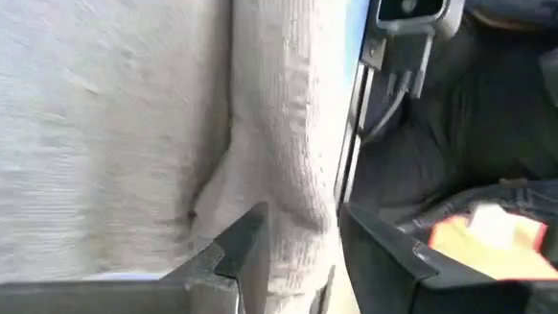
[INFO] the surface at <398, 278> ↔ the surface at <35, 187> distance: 12.1 cm
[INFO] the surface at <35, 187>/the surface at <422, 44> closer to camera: the surface at <35, 187>
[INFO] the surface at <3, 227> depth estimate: 10.4 cm
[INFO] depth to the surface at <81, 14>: 11.1 cm
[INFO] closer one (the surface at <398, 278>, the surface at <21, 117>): the surface at <398, 278>
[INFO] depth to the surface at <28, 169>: 10.6 cm
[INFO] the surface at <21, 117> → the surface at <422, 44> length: 21.8 cm
